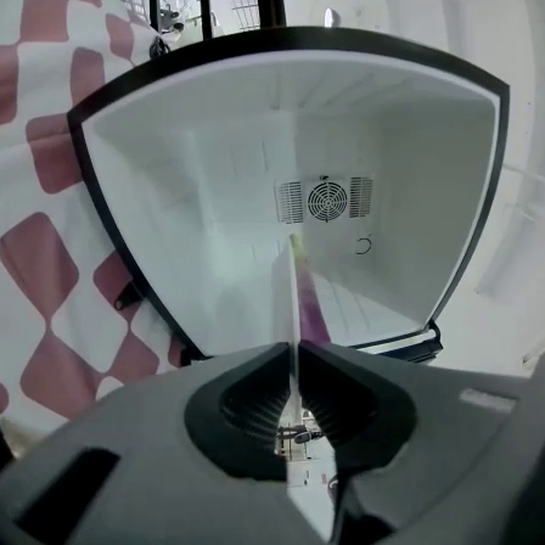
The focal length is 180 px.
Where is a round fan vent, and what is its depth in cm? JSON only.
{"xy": [327, 201], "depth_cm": 38.0}
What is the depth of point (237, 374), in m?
0.069
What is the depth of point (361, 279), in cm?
43.0
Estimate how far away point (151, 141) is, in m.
0.197
